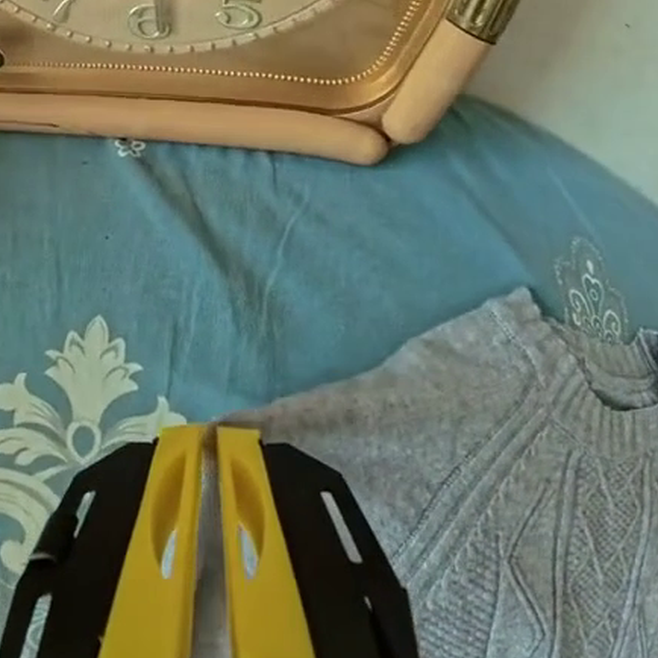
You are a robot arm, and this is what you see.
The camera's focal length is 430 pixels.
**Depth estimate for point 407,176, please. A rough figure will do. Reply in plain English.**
That's 0.31 metres.

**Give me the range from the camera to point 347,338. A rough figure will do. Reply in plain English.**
Depth: 0.26 metres.

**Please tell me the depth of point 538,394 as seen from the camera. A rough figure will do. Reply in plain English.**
The camera is 0.28 metres from point 538,394.

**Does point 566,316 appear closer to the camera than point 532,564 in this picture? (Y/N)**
N

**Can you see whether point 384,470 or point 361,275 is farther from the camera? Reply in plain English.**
Point 361,275 is further away.

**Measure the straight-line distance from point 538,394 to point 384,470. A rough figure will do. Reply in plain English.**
That's roughly 0.13 metres.

